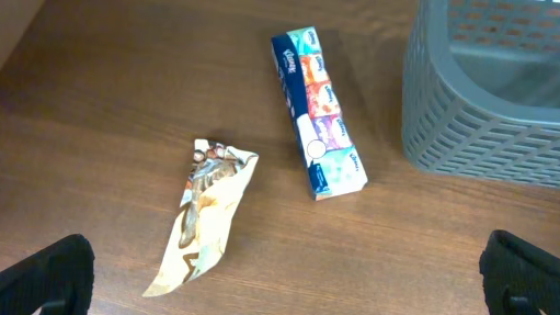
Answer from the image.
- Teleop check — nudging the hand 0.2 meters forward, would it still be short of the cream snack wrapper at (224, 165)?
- yes
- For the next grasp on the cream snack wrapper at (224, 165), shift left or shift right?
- left
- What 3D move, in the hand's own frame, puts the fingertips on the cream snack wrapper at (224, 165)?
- left 0.109 meters, down 0.183 meters, forward 0.338 meters
